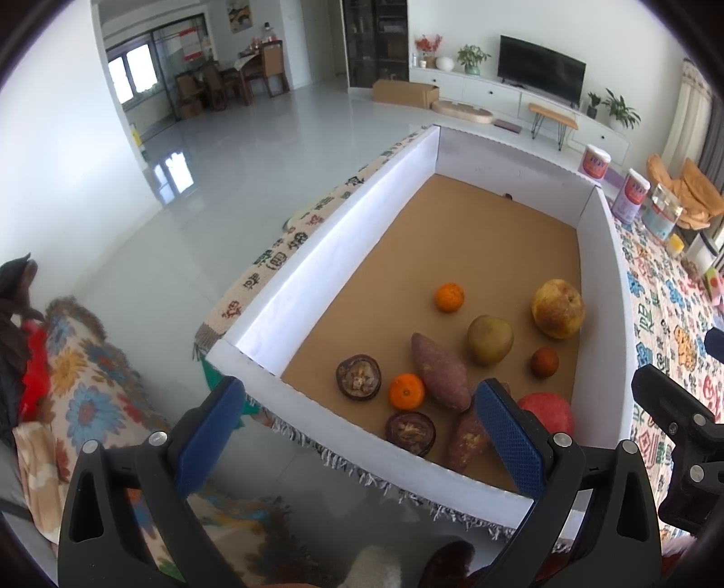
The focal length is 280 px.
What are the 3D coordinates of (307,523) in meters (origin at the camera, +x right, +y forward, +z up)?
(-0.145, 0.591, -0.629)

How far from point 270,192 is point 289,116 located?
150.3cm

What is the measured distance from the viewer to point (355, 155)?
1665 mm

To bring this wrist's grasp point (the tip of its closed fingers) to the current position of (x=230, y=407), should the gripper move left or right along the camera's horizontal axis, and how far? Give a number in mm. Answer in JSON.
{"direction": "left", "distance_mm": 46}

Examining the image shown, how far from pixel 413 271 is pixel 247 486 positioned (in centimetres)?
77.5

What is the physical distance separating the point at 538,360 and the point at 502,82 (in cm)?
293.2

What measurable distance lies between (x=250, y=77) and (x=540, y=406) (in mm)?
4442

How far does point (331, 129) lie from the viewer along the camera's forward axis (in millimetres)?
1986

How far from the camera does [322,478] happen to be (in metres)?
0.673

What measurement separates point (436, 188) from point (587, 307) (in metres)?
0.299

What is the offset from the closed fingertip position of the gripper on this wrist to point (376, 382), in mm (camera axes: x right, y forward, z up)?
(16, 105, -37)

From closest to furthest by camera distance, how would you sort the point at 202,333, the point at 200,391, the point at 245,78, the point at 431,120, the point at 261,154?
the point at 202,333 → the point at 200,391 → the point at 261,154 → the point at 431,120 → the point at 245,78

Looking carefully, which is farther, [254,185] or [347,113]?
[347,113]

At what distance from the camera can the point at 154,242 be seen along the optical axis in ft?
4.268

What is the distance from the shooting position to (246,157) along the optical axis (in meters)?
1.808

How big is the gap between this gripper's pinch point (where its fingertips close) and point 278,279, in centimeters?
11.2

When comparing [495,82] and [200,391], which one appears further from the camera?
[495,82]

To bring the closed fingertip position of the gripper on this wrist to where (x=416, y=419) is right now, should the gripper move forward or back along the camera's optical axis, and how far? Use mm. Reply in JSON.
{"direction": "forward", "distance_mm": 83}

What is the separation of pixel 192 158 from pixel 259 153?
781mm

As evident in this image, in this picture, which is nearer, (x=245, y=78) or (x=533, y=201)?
(x=533, y=201)

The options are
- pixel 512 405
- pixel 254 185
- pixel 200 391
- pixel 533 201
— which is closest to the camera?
pixel 512 405

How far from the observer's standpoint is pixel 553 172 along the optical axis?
33.1 cm

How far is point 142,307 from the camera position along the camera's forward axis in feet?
3.411

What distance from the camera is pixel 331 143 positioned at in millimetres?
1803

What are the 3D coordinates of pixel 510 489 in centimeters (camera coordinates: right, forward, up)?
(13.7, 18.1, -17.1)

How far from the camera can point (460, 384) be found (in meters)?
0.212

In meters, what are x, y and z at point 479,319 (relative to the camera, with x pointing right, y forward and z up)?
(0.114, 0.247, -0.018)
